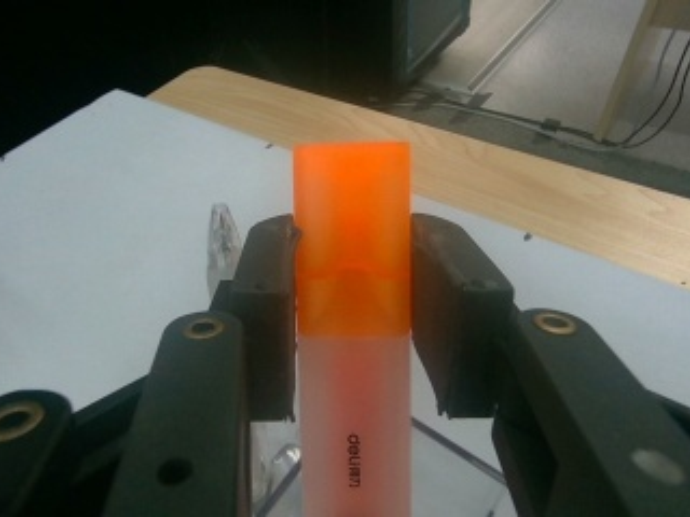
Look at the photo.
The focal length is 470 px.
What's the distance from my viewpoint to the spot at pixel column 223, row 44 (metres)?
1.194

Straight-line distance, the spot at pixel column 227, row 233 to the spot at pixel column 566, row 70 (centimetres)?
195.3

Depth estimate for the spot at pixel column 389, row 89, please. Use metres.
1.479

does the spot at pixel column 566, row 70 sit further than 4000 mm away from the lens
No.

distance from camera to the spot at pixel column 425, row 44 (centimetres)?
162.9

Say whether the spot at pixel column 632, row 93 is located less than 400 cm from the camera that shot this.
Yes.

